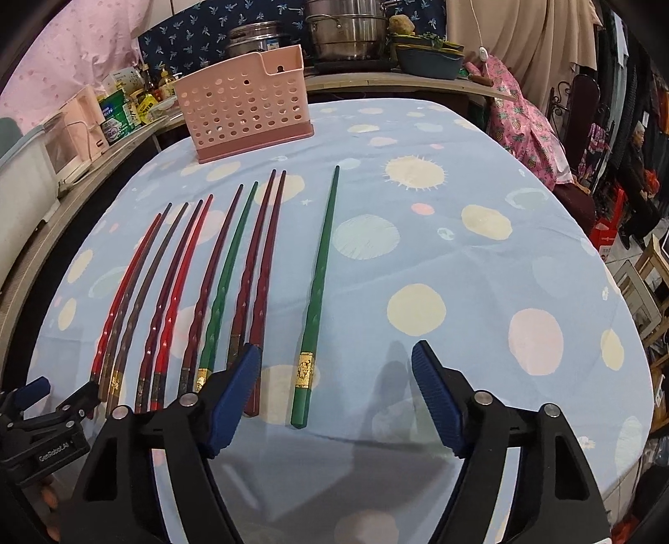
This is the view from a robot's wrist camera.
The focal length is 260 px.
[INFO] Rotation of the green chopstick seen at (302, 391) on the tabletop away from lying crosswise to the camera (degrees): 83
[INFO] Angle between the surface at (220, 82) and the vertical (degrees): 0
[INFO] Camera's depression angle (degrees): 50
